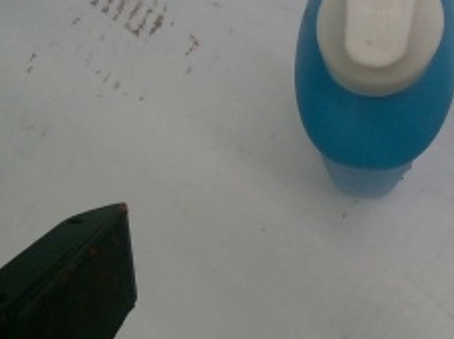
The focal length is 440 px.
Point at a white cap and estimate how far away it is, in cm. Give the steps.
Position in the image: (380, 19)
Edges: (317, 29), (442, 29)
Size in the image = 442 − 317 = 125 px
Physical size ≈ 3.2 cm
Depth = focal length × physical size / size in the image = 440 × 3.2 / 125 = 11.3 cm
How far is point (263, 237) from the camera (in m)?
0.31
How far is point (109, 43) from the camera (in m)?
0.33
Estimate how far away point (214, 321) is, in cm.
31.1
